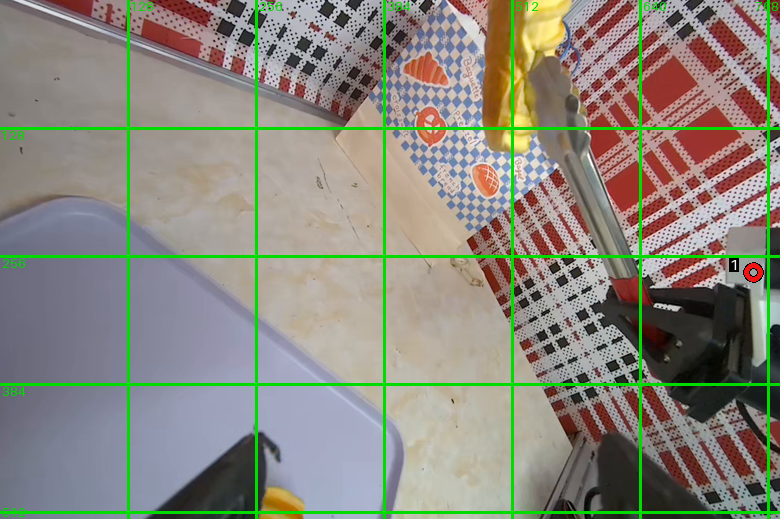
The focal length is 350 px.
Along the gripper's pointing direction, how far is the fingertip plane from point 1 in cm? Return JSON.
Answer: {"estimate_cm": 13.6}
